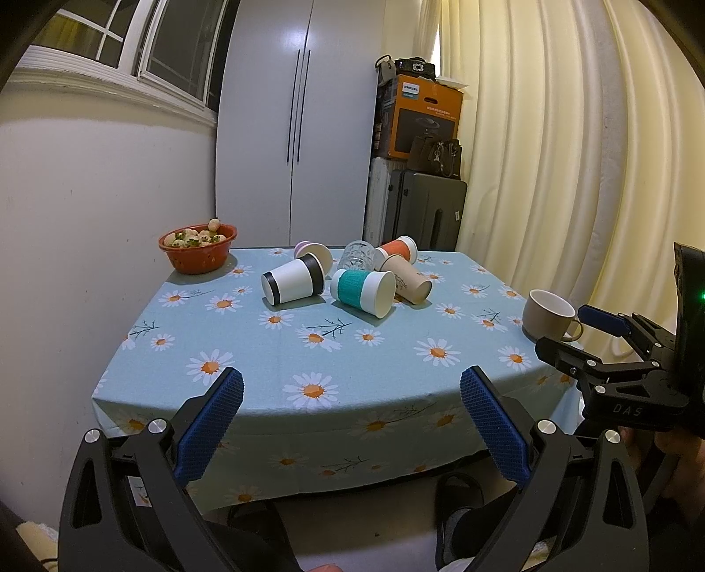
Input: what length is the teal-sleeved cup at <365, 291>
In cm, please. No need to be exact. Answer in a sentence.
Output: Judging from the image, the teal-sleeved cup at <365, 291> is about 10 cm long.
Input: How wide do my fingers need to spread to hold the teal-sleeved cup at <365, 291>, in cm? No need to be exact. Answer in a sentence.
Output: The teal-sleeved cup at <365, 291> is approximately 6 cm in width.
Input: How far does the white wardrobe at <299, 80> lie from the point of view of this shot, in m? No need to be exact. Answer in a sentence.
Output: The z-distance from the camera to the white wardrobe at <299, 80> is 1.27 m.
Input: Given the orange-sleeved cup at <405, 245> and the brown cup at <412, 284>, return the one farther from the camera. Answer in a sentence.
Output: Comparing the brown cup at <412, 284> and the orange-sleeved cup at <405, 245>, the more distant object is the orange-sleeved cup.
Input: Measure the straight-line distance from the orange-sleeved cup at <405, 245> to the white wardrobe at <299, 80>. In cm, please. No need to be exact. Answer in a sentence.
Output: The orange-sleeved cup at <405, 245> and the white wardrobe at <299, 80> sit about 146 cm from each other.
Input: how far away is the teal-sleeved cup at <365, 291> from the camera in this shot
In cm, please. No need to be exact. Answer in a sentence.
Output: The camera is separated from the teal-sleeved cup at <365, 291> by 41 cm.
